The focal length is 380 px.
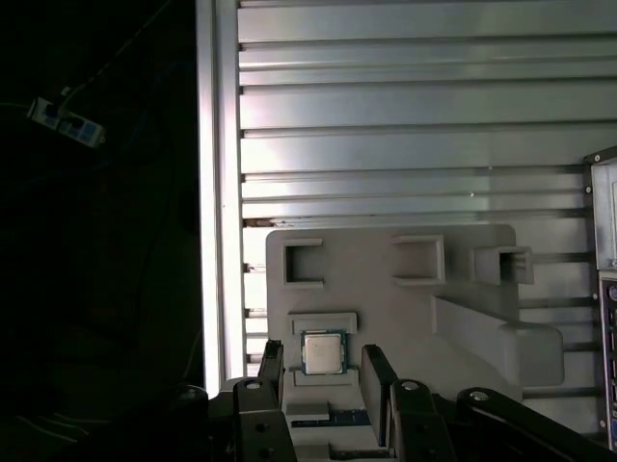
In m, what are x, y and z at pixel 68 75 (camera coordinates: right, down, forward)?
(-0.756, -0.519, 1.201)

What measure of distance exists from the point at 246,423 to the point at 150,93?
130.9 cm

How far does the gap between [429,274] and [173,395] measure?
25.5cm

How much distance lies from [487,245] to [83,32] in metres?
1.405

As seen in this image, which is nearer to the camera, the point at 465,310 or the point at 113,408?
the point at 465,310

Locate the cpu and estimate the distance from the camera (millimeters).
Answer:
(323, 351), 315 millimeters

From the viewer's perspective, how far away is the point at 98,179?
1191 mm

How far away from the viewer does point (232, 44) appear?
1.124ft

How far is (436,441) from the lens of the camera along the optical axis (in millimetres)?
87

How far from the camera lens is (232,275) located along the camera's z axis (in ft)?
1.110

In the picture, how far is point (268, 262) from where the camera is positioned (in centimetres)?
33.3

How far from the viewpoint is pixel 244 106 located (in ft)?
1.125

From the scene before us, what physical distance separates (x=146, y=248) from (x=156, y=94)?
0.488m

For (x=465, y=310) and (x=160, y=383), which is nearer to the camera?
(x=465, y=310)

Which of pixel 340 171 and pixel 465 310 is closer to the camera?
pixel 465 310

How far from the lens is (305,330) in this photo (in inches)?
12.57

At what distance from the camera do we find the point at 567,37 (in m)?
0.341

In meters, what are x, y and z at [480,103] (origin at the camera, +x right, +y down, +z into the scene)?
(0.156, -0.121, 0.340)
